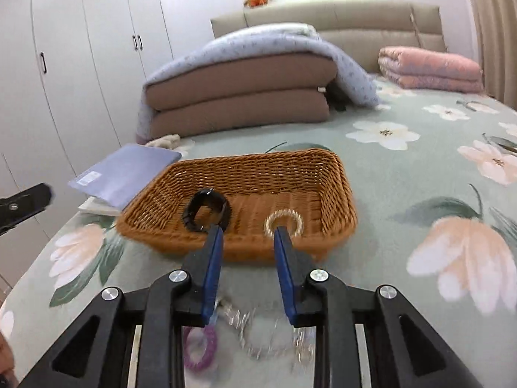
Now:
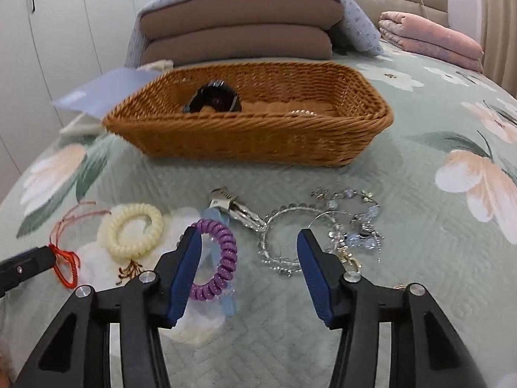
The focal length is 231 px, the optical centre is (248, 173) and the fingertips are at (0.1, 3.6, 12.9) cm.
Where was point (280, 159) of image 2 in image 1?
[260, 262]
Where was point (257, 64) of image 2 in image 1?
[248, 156]
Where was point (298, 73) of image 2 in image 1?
[285, 164]
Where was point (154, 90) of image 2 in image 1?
[158, 187]
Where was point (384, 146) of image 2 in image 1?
[362, 233]
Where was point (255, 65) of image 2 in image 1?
[246, 158]
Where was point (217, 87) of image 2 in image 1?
[209, 194]
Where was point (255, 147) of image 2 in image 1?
[239, 254]
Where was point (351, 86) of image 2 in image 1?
[331, 179]
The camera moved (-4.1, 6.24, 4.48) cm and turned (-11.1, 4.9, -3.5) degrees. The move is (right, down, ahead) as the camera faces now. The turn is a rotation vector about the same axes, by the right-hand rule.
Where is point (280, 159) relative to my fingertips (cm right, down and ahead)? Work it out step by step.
Match in image 1: (260, 262)
Lens distortion: too large to triangulate
Estimated depth ~ 21.3 cm
Right of the camera = (x - centre x) * depth / focal length = (280 - 248) * 21.3 / 231 = 3.0 cm
Down from the camera = (y - centre y) * depth / focal length = (159 - 173) * 21.3 / 231 = -1.3 cm
Offset = (right, down, depth) - fingertips = (3.0, -1.3, 21.3) - (0.1, 3.6, 12.9) = (2.9, -4.9, 8.4) cm
Between the fingers? no
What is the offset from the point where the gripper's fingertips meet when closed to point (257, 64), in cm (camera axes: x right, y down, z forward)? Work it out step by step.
Match in image 1: (248, 156)
Lens distortion: too large to triangulate
Estimated depth ~ 30.4 cm
Right of the camera ~ 1.2 cm
Down from the camera ~ -15.8 cm
Offset = (right, down, depth) - fingertips = (1.2, -15.8, 30.4) - (0.1, 3.6, 12.9) = (1.1, -19.4, 17.5) cm
Between the fingers? no
